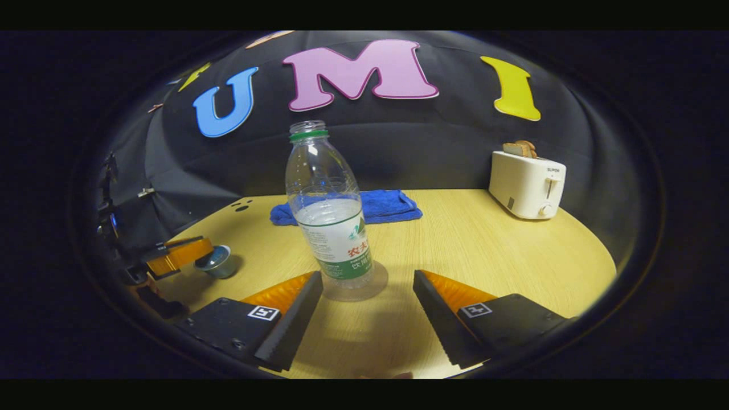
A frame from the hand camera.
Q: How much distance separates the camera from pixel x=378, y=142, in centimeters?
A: Approximately 46.1 centimeters.
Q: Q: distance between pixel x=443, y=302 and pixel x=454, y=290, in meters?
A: I'd say 0.017 meters.
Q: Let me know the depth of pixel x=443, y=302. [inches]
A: I'd say 3.7 inches.
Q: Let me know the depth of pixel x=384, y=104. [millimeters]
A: Depth: 395 millimeters.
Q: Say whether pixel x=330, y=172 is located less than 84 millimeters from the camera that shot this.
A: No
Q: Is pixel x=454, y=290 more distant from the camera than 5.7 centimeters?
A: Yes
